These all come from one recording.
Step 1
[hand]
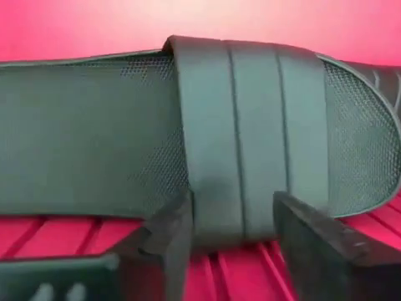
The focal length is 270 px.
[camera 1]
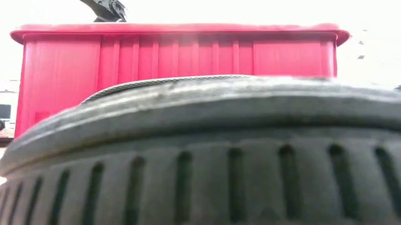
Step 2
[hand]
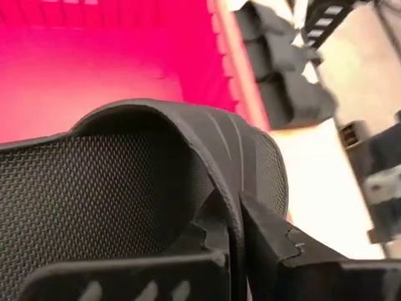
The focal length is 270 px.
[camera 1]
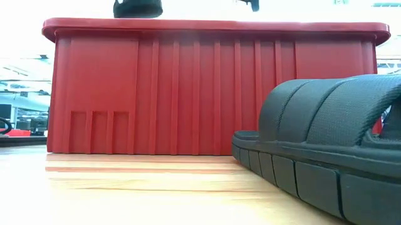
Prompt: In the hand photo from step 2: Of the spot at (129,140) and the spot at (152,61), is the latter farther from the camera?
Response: yep

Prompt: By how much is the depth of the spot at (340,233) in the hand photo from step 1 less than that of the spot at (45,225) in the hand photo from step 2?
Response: 5.0cm

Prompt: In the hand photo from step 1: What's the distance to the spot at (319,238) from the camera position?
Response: 6.9cm

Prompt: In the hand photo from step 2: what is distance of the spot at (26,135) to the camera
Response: 41.6cm

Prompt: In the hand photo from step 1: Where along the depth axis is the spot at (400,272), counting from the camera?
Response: 4.3cm

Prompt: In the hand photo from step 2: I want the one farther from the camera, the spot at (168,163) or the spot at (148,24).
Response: the spot at (148,24)

